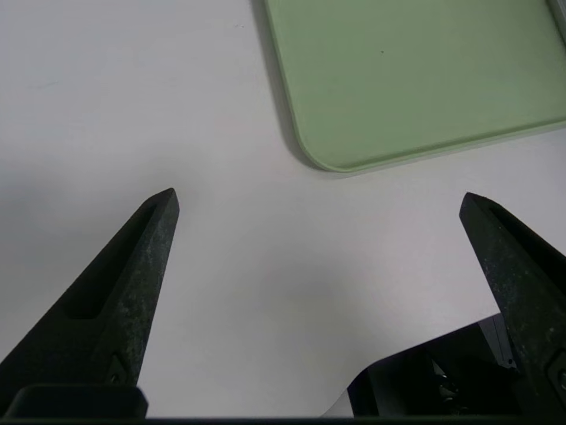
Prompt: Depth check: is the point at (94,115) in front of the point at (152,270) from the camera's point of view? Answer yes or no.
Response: no

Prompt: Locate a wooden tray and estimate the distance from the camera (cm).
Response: I can't find the wooden tray in this picture.

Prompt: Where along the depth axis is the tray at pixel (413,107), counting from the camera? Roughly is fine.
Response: about 30cm

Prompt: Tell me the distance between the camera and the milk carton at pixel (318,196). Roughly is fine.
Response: I can't find the milk carton in this picture.

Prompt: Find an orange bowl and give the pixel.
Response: I can't answer that: there isn't an orange bowl in the photo.

